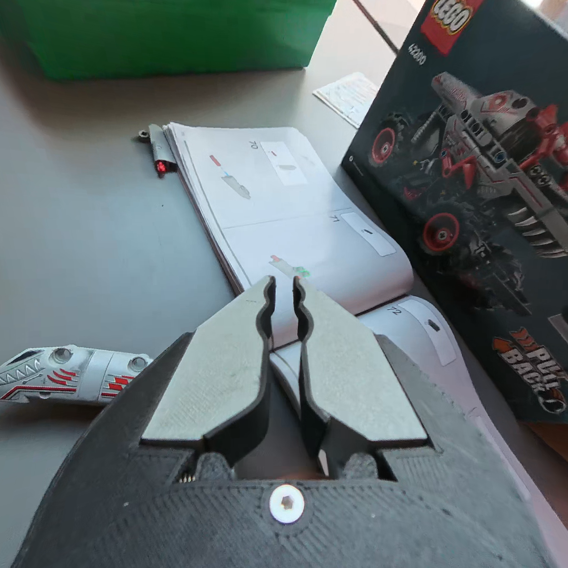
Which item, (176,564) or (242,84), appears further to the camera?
(242,84)

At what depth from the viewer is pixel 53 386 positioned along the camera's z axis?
0.120m

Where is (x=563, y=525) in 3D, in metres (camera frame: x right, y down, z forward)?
(0.175, 0.151, 0.167)

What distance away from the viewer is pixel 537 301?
0.561ft

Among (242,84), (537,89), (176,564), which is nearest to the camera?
(176,564)

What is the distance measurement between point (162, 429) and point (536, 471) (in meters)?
0.246

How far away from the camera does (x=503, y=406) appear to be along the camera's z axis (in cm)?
20.1

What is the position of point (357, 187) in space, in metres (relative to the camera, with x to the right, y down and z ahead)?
(0.068, -0.089, 0.277)

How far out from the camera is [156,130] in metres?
0.230

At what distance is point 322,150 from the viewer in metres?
0.292

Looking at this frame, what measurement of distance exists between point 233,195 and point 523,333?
0.715 ft

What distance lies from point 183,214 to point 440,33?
196 millimetres

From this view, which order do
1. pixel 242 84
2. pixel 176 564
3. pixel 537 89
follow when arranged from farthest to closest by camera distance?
pixel 242 84, pixel 537 89, pixel 176 564

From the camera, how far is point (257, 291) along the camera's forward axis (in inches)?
4.69

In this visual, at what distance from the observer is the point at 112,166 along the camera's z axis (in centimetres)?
20.9

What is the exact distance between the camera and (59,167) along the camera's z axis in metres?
0.196

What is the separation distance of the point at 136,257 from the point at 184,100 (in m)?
0.169

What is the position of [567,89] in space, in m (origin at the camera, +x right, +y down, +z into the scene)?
(0.135, -0.092, 0.145)

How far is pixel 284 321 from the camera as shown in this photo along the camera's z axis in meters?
0.167

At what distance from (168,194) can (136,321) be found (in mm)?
99

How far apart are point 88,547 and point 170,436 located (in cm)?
2.2
